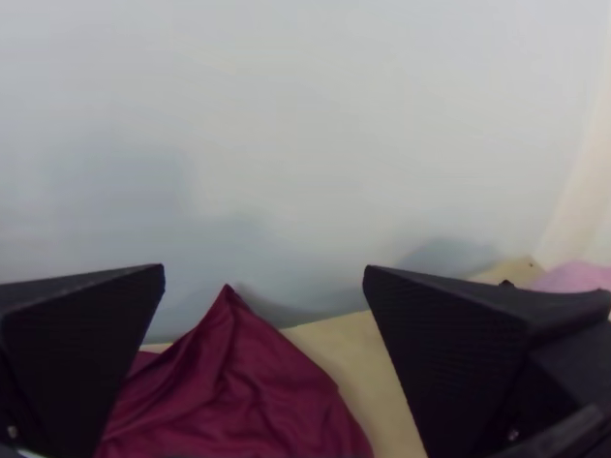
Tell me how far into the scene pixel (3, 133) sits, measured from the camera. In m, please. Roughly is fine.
0.15

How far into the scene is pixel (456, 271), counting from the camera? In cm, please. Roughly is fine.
51

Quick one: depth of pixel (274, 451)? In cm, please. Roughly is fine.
20

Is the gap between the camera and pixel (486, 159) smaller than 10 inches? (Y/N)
N.

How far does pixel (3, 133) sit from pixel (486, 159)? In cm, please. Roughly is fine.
50

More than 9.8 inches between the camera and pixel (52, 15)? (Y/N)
N.

